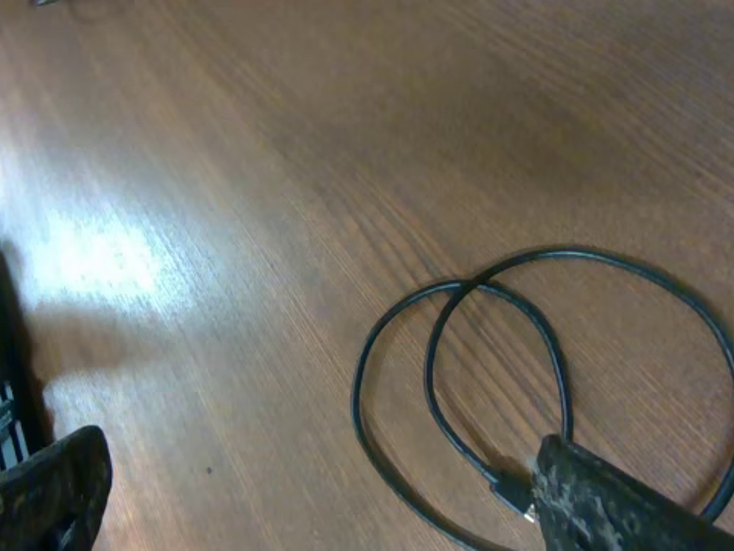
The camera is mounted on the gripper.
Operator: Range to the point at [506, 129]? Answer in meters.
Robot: It's about 0.359 m away.
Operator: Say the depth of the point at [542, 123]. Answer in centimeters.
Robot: Estimated at 35.2 cm.
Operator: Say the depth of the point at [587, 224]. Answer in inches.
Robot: About 12.6 in.
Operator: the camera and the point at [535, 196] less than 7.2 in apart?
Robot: No.
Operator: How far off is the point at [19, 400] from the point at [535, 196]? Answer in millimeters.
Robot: My estimate is 458 mm.
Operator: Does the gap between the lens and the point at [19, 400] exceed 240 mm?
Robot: Yes.
